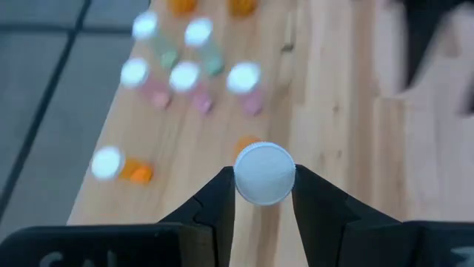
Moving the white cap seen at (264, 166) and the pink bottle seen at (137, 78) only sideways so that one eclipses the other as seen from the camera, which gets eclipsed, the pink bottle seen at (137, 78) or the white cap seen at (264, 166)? the pink bottle
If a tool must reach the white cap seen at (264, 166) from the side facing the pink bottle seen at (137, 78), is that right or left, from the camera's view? left
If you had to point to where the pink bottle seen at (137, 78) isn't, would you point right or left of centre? right
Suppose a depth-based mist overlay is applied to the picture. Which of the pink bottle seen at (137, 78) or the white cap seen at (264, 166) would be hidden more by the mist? the pink bottle
